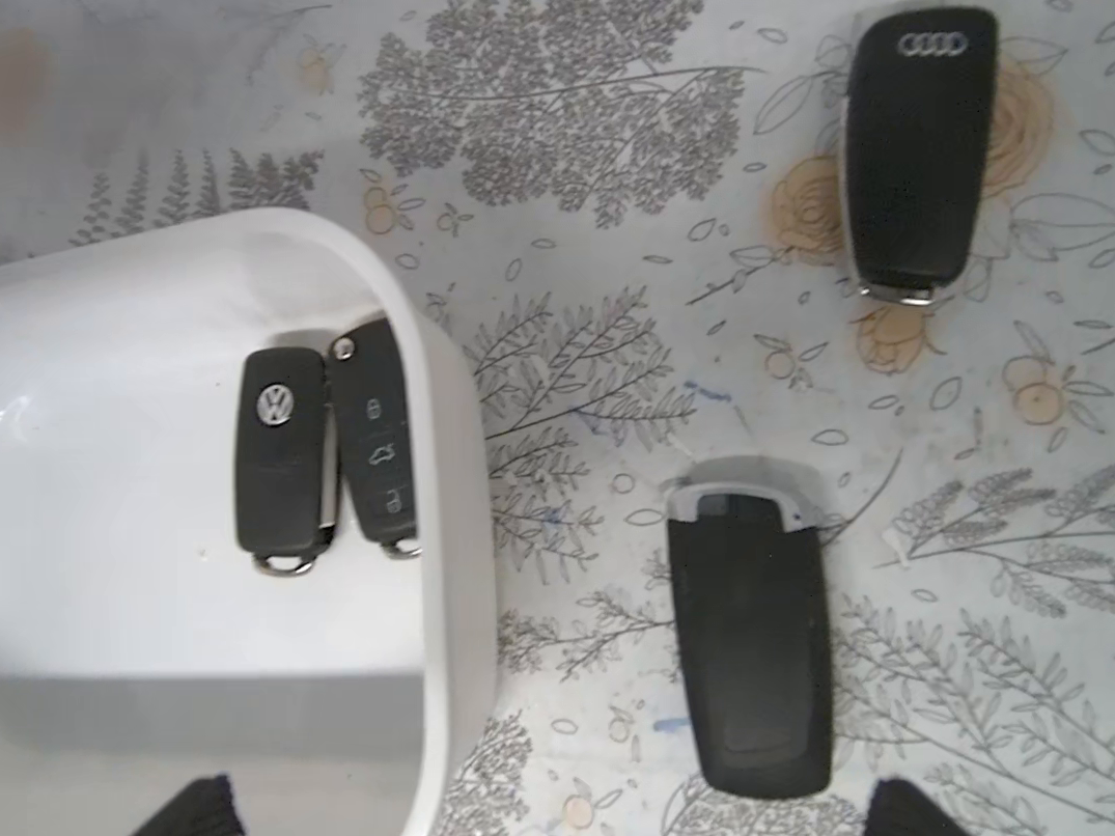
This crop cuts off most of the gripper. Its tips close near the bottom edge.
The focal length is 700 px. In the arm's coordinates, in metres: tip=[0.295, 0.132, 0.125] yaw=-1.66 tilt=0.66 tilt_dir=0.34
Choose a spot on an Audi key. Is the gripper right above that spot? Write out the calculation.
Audi key: at (916, 152)
Where the gripper would land: (668, 661)
Error right in the image ≈ 0.066 m
Error up in the image ≈ 0.124 m
Image right, in the arm's axes = (cos(yaw), sin(yaw)) = (cos(-1.66), sin(-1.66)) = (-0.089, -0.996)
Image up, in the arm's axes = (-sin(yaw), cos(yaw)) = (0.996, -0.089)
Move = error right · image right + error up · image up = 0.066 · (-0.089, -0.996) + 0.124 · (0.996, -0.089) = (0.118, -0.077) m
New position = tip + move = (0.295, 0.132) + (0.118, -0.077) = (0.413, 0.055) m
Distance to move = √(0.118² + (-0.077)²) = 0.141 m
Lined up (within 0.02 m)? 0.141 ≥ 0.02, so no
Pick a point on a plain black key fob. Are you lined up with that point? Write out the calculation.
Plain black key fob: at (748, 628)
Where the gripper would land: (668, 661)
Error right in the image ≈ 0.023 m
Error up in the image ≈ 0.012 m
Image right, in the arm's axes = (cos(yaw), sin(yaw)) = (cos(-1.66), sin(-1.66)) = (-0.089, -0.996)
Image up, in the arm's axes = (-sin(yaw), cos(yaw)) = (0.996, -0.089)
Move = error right · image right + error up · image up = 0.023 · (-0.089, -0.996) + 0.012 · (0.996, -0.089) = (0.010, -0.024) m
New position = tip + move = (0.295, 0.132) + (0.010, -0.024) = (0.305, 0.108) m
Distance to move = √(0.010² + (-0.024)²) = 0.026 m
Lined up (within 0.02 m)? 0.026 ≥ 0.02, so no
